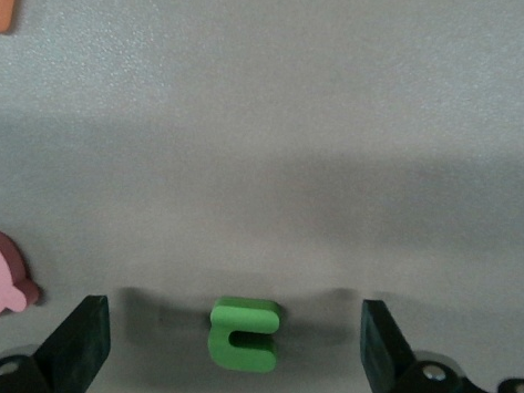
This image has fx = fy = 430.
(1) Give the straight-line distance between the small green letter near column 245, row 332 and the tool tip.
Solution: 0.9 centimetres
